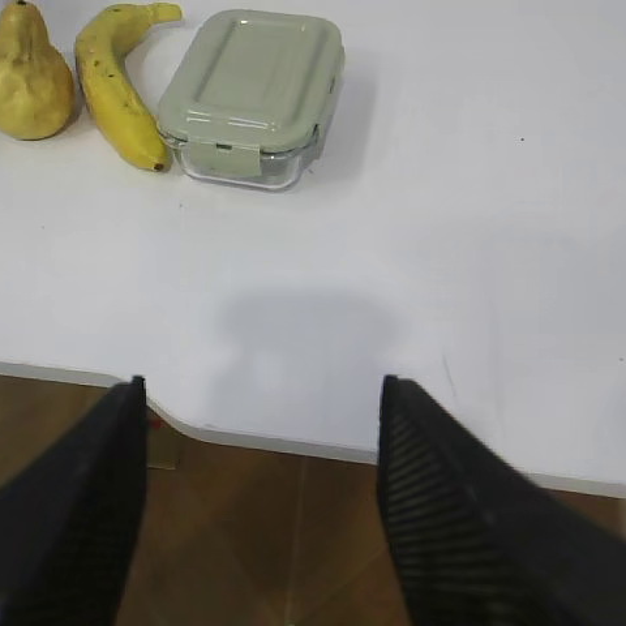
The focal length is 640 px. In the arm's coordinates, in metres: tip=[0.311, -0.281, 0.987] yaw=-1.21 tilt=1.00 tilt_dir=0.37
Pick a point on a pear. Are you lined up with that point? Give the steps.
Pear: at (22, 78)
Spot straight below the gripper: (265, 591)
Offset right in the picture ~ -0.156 m
Offset up in the picture ~ 0.313 m
Picture right, in the arm's axes = (cos(yaw), sin(yaw)) = (cos(-1.21), sin(-1.21)) = (0.353, -0.936)
Picture up, in the arm's axes = (-sin(yaw), cos(yaw)) = (0.936, 0.353)
Move = offset right * picture right + offset up * picture up = -0.156 * (0.353, -0.936) + 0.313 * (0.936, 0.353) = (0.238, 0.257) m
Target = tip + move = (0.311, -0.281) + (0.238, 0.257) = (0.549, -0.024) m
Length of the move = sqrt(0.238**2 + 0.257**2) = 0.350 m
Lined up (within 0.02 m)? 0.350 >= 0.02, so no
